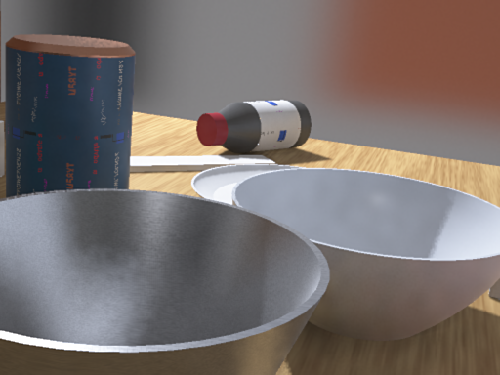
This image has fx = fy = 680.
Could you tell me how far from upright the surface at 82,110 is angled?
0 degrees

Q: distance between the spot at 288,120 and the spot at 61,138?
12in

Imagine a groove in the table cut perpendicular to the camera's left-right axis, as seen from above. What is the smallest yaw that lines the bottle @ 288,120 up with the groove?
47 degrees

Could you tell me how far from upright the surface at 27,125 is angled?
0 degrees

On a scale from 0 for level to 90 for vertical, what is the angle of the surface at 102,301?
68 degrees

